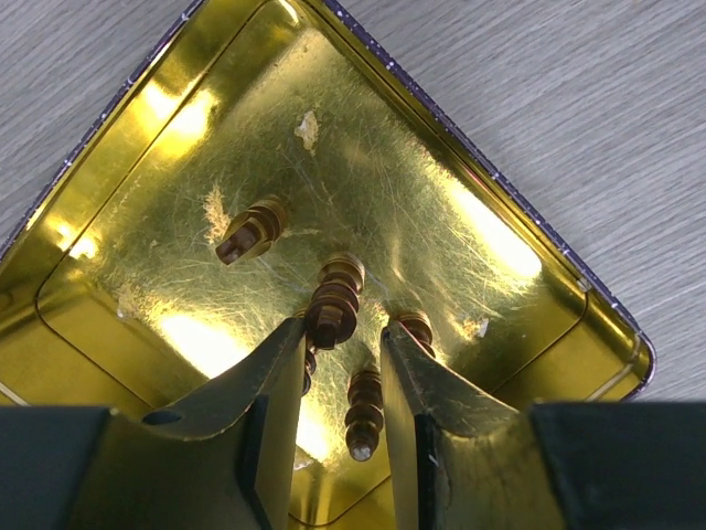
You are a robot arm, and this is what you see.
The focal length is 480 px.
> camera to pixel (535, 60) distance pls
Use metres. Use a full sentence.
From the viewpoint of this photo, pixel (535, 60) is 0.169 m away.
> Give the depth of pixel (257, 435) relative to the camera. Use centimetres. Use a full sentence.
Pixel (257, 435) is at a depth of 7.1 cm.
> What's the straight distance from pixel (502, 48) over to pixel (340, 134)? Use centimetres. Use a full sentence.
A straight line from pixel (502, 48) to pixel (340, 134) would be 6.4 cm long.
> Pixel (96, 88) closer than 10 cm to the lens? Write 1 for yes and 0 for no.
0
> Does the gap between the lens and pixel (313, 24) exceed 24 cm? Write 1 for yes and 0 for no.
0
